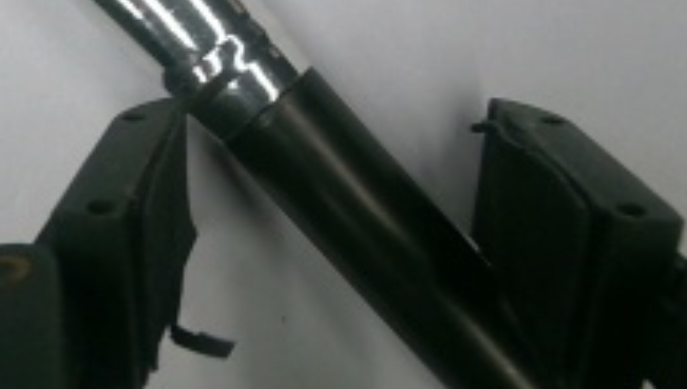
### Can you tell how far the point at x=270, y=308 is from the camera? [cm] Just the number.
10.9

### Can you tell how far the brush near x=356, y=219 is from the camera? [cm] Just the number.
8.8

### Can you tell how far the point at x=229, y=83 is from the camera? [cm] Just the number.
8.3

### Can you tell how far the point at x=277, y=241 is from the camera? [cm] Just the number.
10.7

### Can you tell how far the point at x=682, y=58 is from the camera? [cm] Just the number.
10.9

